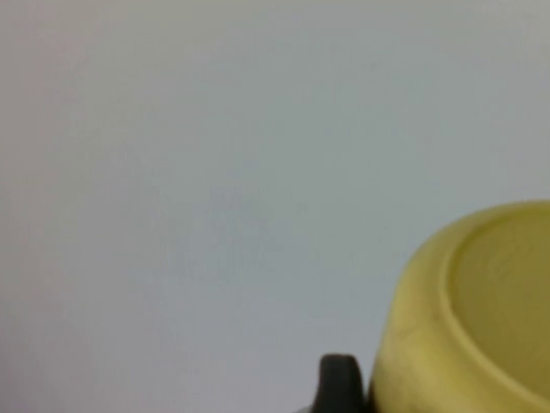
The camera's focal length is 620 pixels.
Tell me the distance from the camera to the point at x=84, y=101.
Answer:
58.9 centimeters
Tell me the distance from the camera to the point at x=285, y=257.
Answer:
56.3 centimeters
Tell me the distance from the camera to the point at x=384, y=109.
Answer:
49.3 centimeters
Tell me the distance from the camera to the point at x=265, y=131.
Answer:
53.0 centimeters
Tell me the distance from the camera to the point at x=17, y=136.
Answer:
63.0 centimeters
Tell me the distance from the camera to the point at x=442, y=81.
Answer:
47.5 centimeters
